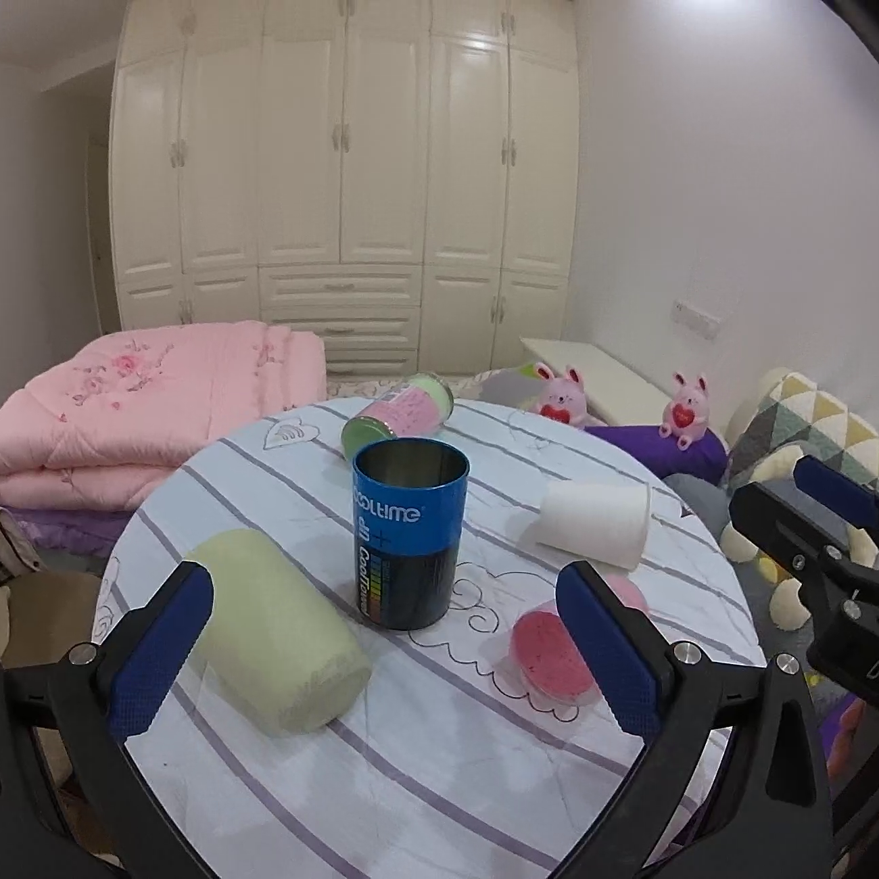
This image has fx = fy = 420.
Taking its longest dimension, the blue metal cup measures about 120 millimeters.
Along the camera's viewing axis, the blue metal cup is 207 millimeters out.
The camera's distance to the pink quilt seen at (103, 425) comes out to 762 millimeters.
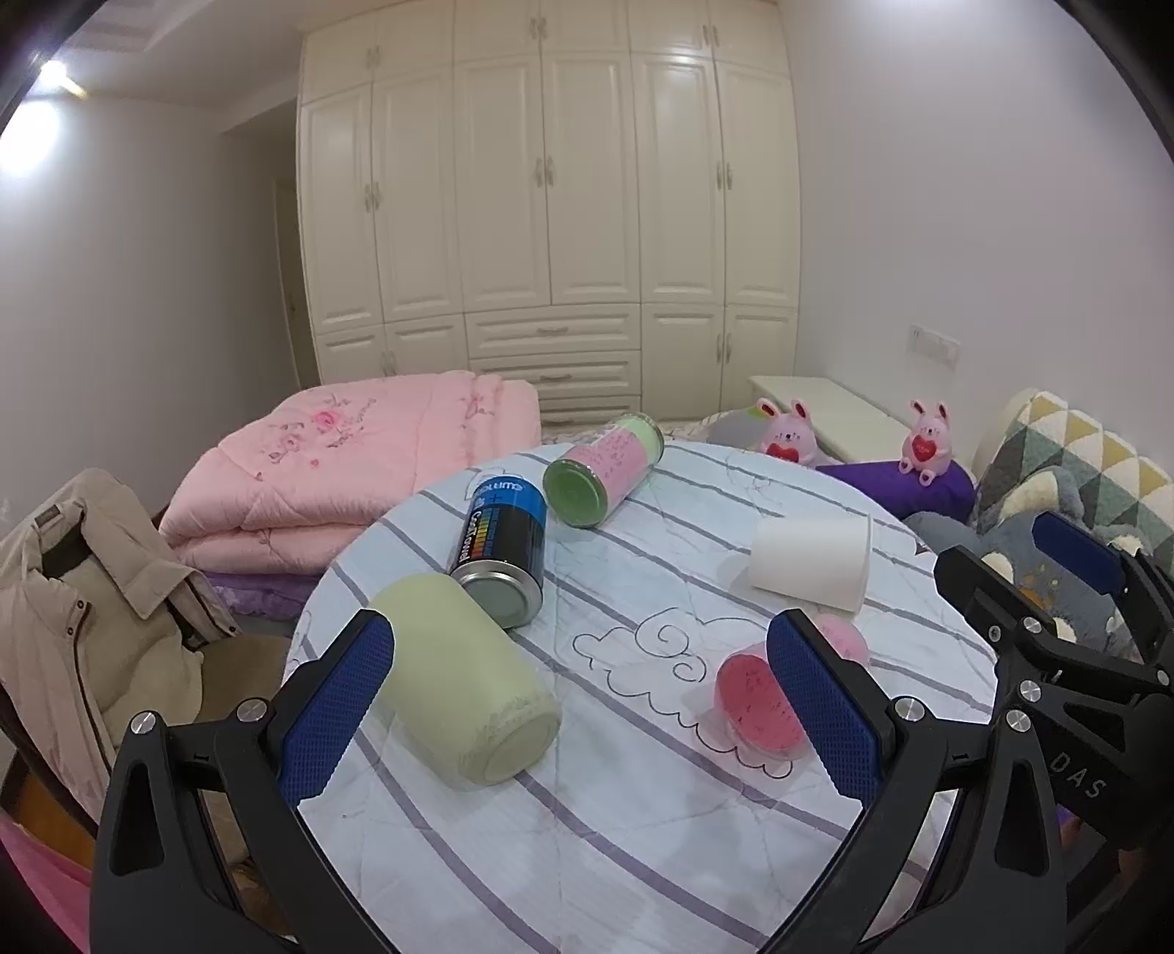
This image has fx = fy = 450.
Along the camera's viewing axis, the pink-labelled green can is 383 millimeters out.
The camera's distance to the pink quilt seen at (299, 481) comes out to 817 millimeters.
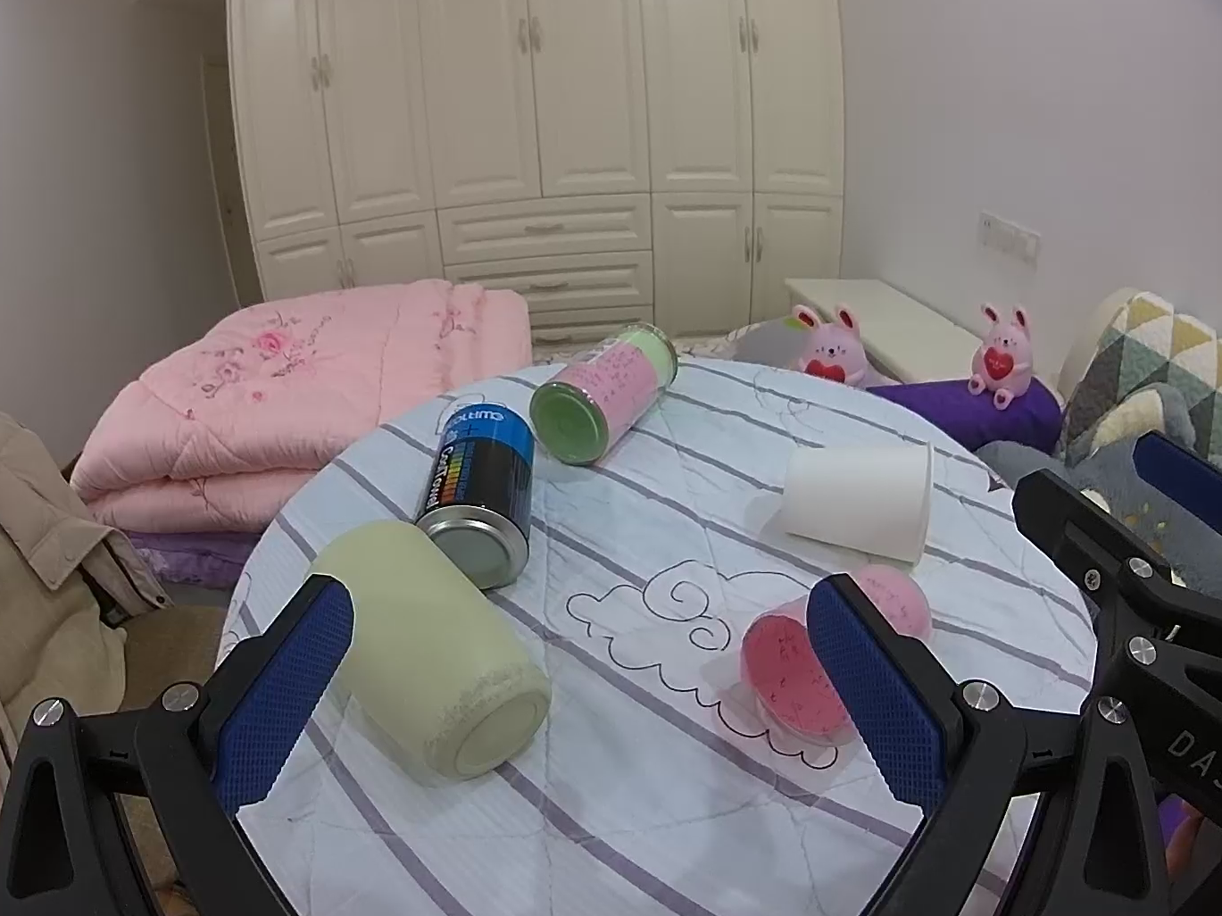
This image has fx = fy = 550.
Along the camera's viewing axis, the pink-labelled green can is 375 millimeters out.
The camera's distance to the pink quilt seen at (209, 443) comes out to 792 millimeters.
